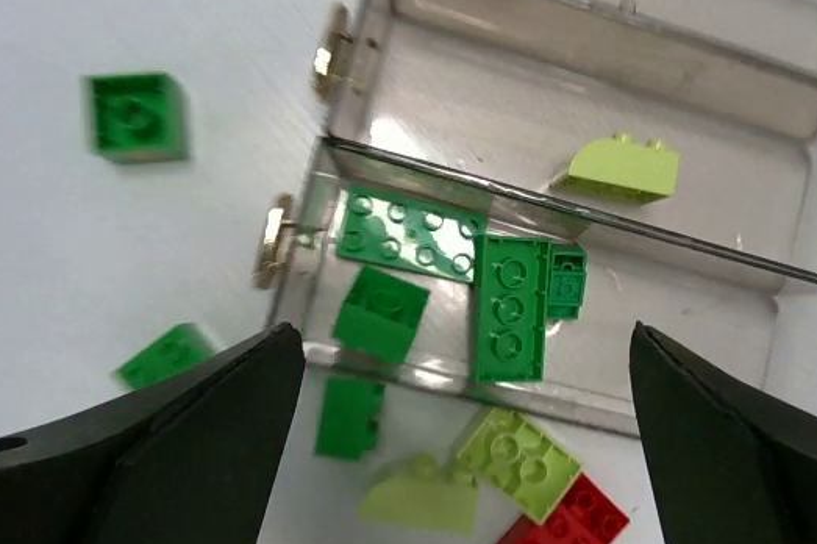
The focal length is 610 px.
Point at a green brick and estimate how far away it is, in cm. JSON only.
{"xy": [138, 110], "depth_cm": 25.0}
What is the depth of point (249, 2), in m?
0.276
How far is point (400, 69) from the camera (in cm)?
28.4
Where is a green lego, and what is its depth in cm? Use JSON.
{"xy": [502, 446], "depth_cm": 26.4}
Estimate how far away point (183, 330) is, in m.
0.248
